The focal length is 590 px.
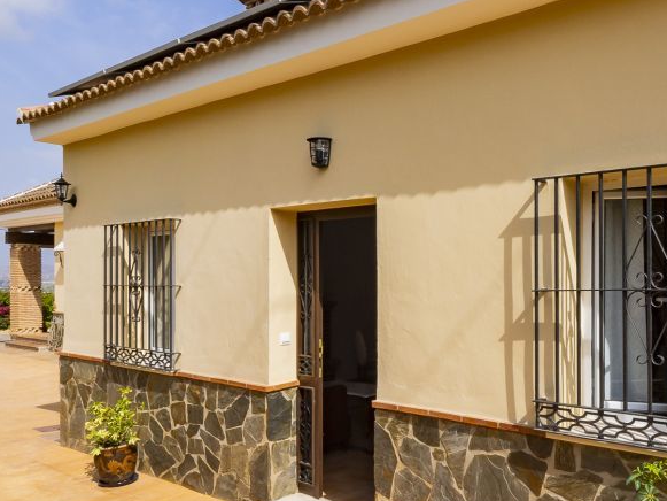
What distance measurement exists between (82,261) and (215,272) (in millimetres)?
3355

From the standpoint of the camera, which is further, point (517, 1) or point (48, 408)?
point (48, 408)

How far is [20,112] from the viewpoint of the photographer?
32.5ft

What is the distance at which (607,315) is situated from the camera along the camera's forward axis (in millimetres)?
3805

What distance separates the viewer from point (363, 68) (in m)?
5.49

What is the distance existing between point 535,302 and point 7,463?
805 cm

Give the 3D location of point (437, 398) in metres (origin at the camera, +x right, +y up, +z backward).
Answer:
(0.88, -1.20, -4.69)

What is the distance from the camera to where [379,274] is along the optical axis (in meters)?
5.30

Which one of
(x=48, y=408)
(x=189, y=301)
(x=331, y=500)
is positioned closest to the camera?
(x=331, y=500)

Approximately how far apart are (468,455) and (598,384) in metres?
1.21

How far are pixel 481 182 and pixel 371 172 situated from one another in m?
1.23

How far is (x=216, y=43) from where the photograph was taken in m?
6.15

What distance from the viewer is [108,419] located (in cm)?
803

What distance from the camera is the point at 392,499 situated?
5055mm

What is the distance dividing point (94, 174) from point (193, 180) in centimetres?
257

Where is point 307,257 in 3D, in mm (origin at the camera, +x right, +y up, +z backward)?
(-193, -86, -6596)

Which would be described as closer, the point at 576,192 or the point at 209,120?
the point at 576,192

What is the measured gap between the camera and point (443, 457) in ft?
15.2

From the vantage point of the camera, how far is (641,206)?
145 inches

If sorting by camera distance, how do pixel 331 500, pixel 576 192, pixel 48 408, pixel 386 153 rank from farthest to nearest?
pixel 48 408 → pixel 331 500 → pixel 386 153 → pixel 576 192

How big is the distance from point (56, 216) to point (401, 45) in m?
16.8

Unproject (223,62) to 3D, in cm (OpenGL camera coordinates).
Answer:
(-96, 183, -633)

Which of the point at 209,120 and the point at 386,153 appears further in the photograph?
the point at 209,120
